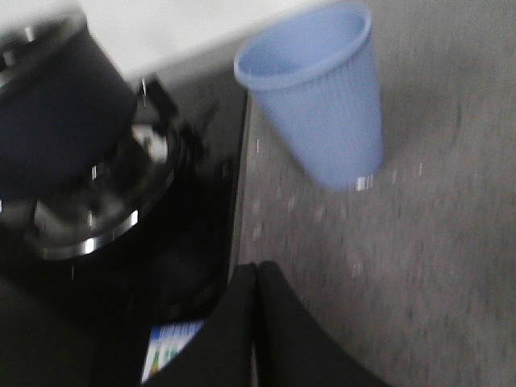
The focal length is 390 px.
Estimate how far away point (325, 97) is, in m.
0.208
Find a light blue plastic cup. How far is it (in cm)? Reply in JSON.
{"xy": [319, 97], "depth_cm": 20.7}
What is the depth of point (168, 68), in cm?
57.4
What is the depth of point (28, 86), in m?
0.253
